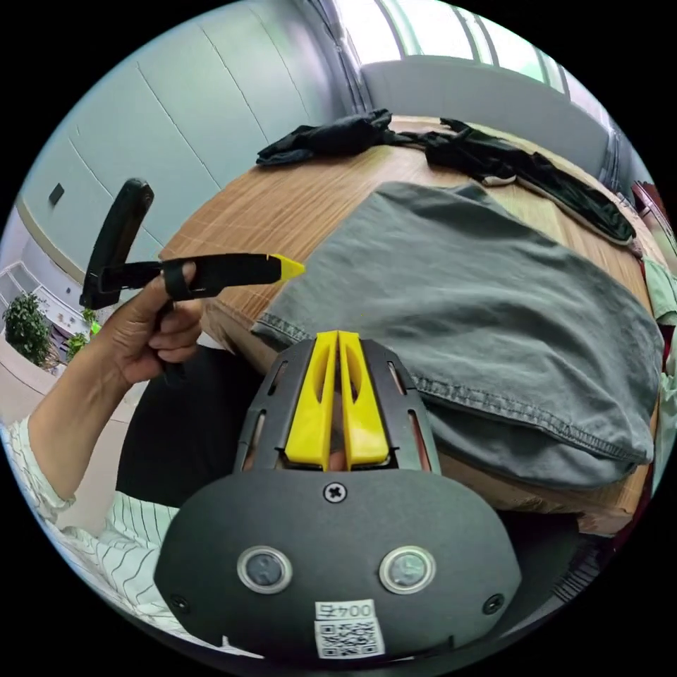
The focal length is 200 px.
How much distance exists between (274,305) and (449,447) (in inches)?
8.29

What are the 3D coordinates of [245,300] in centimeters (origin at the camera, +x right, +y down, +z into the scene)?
(-13.4, -6.2, 26.3)

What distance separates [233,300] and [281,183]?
0.454m

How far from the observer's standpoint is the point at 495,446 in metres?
0.106

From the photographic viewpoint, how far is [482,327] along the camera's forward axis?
14.9 cm

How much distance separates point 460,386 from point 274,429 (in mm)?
131

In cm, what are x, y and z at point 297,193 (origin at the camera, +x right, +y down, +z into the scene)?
(-9.7, -36.1, 38.9)

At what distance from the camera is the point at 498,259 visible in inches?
6.82

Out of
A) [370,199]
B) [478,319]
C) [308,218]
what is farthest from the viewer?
[308,218]

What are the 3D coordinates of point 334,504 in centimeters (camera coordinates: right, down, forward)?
(-0.1, 4.2, 4.2)

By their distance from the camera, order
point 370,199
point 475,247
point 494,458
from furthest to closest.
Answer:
point 370,199, point 475,247, point 494,458

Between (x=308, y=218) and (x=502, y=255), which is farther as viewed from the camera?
(x=308, y=218)

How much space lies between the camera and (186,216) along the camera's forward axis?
933 mm

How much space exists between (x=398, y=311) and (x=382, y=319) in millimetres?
16

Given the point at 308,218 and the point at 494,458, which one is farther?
the point at 308,218

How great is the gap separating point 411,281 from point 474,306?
2.76 inches

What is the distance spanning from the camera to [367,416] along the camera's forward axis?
0.071 m

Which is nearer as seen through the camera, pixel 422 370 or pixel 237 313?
pixel 422 370

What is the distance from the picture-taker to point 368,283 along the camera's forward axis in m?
0.202

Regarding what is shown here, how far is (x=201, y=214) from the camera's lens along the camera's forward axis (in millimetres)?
537

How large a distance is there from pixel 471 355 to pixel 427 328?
0.046m

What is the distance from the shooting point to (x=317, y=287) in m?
0.207

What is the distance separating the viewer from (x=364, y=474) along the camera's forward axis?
1.90 inches
